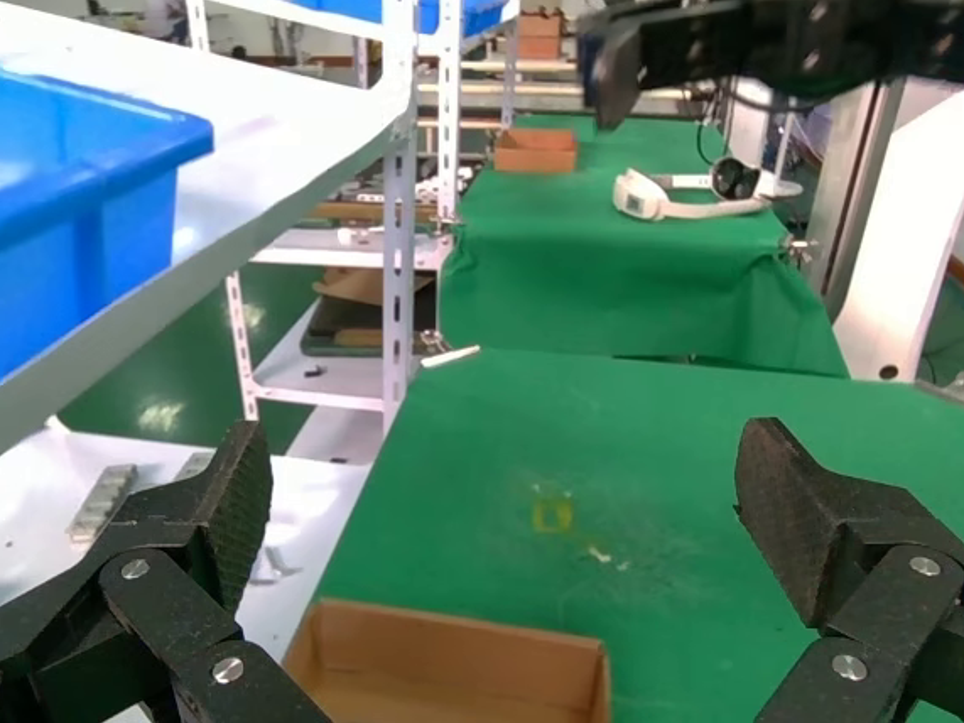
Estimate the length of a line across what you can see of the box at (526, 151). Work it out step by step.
True size: about 17.8 cm
Endpoints: (495, 151), (576, 151)
Size in the image = 576 - 495 = 81 px
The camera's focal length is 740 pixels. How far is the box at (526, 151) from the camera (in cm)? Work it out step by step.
Distance from the camera = focal length * true size / size in the image = 740 * 17.8 / 81 = 162.6 cm
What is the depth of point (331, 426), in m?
2.018
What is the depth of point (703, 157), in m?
1.662
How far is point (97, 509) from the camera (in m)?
0.737
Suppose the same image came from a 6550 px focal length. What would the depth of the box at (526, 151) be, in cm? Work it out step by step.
Distance from the camera = focal length * true size / size in the image = 6550 * 17.8 / 81 = 1439.4 cm
